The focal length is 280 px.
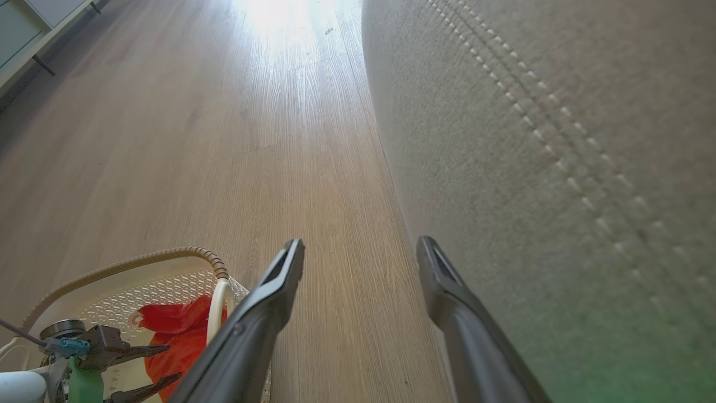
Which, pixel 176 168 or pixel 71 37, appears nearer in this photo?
pixel 176 168

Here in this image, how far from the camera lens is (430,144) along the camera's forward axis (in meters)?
0.155

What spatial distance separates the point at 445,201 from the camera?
0.480 ft

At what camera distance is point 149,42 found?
1221 millimetres

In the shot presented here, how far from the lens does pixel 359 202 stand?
19.21 inches

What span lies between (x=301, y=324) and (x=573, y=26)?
41.7 centimetres

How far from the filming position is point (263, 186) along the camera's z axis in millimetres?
559

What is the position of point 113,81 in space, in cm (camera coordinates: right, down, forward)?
(-96.5, -47.0, 106.4)

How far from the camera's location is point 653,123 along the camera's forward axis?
6.8cm

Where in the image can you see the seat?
(559, 140)

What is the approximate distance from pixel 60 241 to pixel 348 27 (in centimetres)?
94.8

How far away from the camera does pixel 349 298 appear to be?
40.3cm

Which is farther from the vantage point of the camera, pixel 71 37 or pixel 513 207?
pixel 71 37

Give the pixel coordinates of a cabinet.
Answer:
[33, 28]

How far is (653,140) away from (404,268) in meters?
0.361

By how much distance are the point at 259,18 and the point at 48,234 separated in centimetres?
96.8

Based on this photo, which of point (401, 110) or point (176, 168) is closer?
point (401, 110)

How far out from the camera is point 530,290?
0.295 ft

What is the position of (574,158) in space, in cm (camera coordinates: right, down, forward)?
(6.3, -1.2, 7.9)
